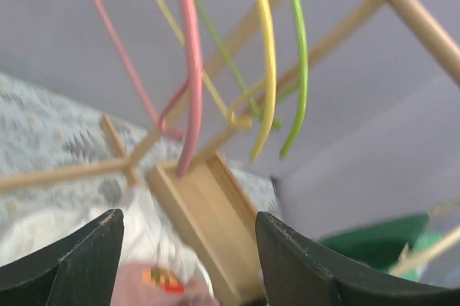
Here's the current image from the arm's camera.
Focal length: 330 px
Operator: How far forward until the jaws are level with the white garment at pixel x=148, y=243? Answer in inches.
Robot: 7.0 in or so.
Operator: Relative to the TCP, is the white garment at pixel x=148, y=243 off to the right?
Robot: No
